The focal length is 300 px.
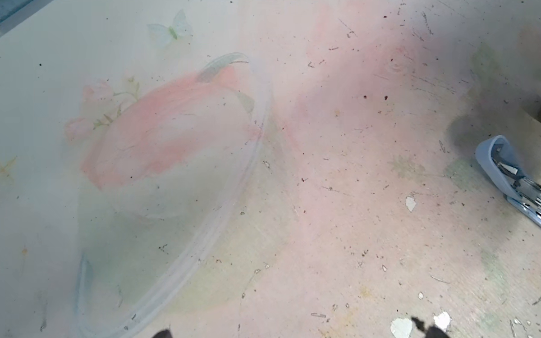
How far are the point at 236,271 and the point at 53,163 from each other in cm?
19.1

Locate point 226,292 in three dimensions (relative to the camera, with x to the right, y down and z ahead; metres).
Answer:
(-0.035, 0.096, 0.259)

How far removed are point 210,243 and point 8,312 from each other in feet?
0.543

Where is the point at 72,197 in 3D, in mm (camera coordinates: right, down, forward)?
(-173, 23, 286)

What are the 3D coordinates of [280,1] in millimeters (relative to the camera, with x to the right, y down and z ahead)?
(12, -171, 331)

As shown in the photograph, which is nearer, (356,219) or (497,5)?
(356,219)

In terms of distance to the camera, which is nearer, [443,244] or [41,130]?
[443,244]

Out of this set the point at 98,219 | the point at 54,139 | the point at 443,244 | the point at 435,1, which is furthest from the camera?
the point at 435,1

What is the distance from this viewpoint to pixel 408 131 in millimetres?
286

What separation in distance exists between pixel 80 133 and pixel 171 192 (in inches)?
4.09

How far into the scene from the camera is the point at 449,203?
26.6 centimetres

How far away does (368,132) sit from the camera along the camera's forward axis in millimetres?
288

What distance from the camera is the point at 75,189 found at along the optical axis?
288mm

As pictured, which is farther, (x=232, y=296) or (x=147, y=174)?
(x=147, y=174)

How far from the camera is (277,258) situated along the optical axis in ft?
0.862

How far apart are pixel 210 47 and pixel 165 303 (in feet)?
0.751

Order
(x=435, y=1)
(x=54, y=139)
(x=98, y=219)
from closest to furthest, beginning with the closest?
(x=98, y=219), (x=54, y=139), (x=435, y=1)

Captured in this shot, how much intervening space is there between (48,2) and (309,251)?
1.192 ft

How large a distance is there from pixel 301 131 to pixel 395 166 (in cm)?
9.4

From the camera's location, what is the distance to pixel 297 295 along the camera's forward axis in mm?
255

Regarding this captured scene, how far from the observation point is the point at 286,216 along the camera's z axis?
0.271 meters

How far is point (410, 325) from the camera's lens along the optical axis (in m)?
0.244

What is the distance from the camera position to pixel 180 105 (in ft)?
0.999
